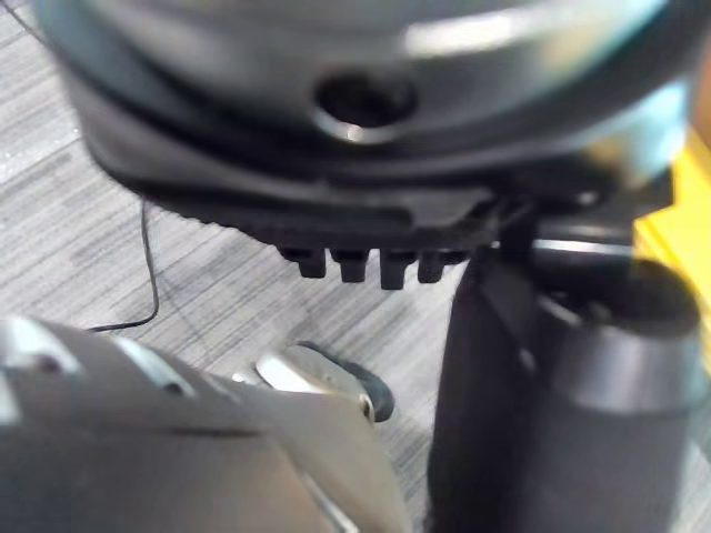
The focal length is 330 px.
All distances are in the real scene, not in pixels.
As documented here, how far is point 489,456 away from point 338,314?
53.6 centimetres

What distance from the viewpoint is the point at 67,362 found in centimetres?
7.7

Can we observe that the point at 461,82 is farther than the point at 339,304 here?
No

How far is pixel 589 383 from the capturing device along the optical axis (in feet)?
0.143

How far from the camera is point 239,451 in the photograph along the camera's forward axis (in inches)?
3.85

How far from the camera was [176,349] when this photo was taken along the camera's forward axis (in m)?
0.547

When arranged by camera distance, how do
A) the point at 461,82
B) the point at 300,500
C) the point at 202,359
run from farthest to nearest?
the point at 202,359 → the point at 300,500 → the point at 461,82

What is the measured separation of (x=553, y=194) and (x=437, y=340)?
592 mm

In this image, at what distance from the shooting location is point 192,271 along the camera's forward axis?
0.548 metres

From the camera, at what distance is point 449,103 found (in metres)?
0.040

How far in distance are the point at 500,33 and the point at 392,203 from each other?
24 mm

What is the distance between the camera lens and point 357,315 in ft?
1.945

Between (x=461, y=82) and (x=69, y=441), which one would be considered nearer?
(x=461, y=82)

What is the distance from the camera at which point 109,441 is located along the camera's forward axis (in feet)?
0.220

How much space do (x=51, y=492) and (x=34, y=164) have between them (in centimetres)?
69.4

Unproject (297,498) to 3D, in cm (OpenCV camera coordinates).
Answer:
(-2.3, 6.6, 10.2)

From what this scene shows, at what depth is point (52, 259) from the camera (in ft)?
1.701

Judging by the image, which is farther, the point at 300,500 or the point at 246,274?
the point at 246,274

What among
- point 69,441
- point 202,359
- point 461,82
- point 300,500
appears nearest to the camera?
point 461,82

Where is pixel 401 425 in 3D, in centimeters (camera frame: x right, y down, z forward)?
(5.8, 26.2, 61.5)

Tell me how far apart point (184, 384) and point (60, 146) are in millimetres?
644

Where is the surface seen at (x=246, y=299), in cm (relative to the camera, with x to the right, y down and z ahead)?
(-21.1, 2.5, 56.1)

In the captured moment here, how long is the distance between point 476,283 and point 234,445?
0.085 m
